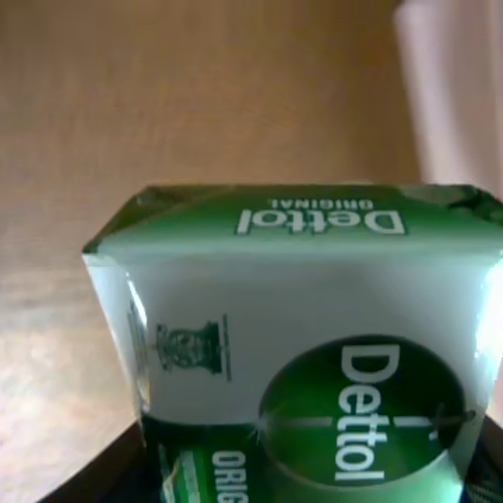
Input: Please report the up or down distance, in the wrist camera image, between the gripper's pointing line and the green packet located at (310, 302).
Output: 4.2 centimetres up
